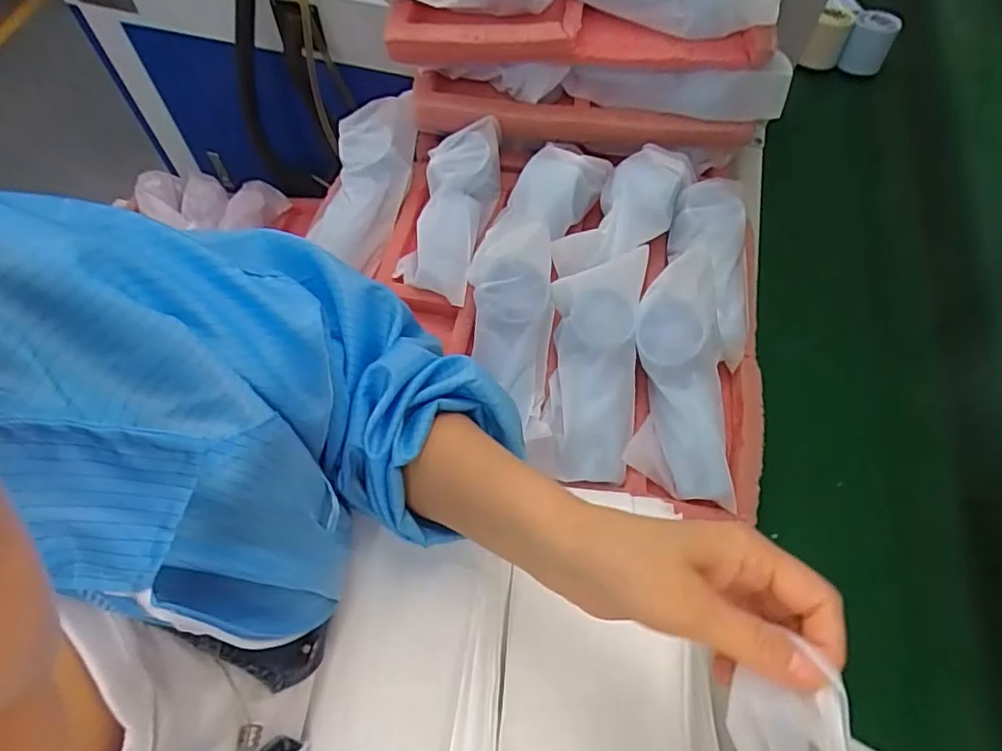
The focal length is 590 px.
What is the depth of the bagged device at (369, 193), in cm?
57.4
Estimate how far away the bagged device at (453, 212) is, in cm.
55.6
